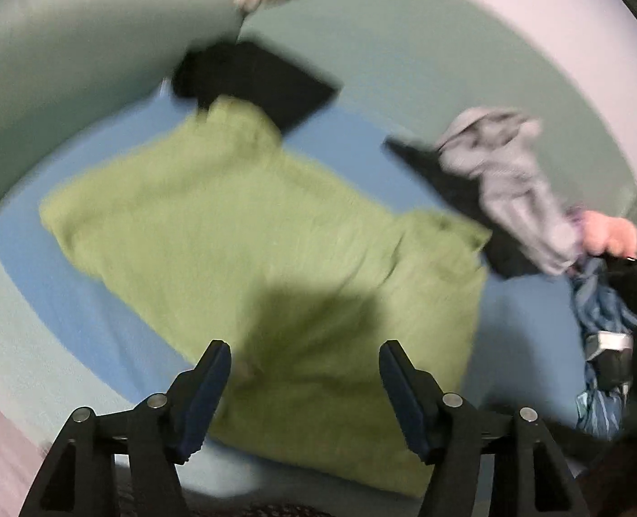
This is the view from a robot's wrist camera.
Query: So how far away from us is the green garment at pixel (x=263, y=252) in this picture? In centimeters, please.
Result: 20.1cm, roughly.
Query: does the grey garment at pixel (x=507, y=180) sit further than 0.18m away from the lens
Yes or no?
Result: Yes
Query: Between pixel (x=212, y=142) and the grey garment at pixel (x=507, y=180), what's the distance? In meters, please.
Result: Around 0.421m, point to point.
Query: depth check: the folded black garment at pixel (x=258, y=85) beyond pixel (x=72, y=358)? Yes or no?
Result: Yes
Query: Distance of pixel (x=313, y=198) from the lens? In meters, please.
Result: Around 0.249m.
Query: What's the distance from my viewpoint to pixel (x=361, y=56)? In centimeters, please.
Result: Approximately 39.7cm.
